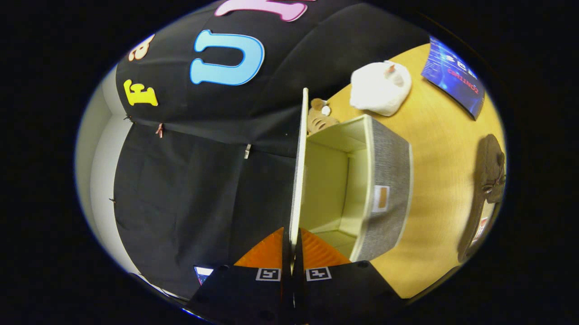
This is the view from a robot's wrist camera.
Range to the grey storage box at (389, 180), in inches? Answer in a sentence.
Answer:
From where the picture was taken, the grey storage box at (389, 180) is about 7.0 inches away.
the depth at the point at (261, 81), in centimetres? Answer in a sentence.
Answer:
From the lens, the point at (261, 81) is about 53.8 centimetres away.
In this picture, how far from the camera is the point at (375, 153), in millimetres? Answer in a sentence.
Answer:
The point at (375, 153) is at a depth of 170 millimetres.
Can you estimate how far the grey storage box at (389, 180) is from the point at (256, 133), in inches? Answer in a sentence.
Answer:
Taking depth into account, the point at (256, 133) and the grey storage box at (389, 180) are 34.4 inches apart.
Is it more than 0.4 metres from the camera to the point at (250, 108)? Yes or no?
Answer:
yes
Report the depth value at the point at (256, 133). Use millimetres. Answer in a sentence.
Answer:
In this image, the depth of the point at (256, 133) is roughly 937 millimetres.
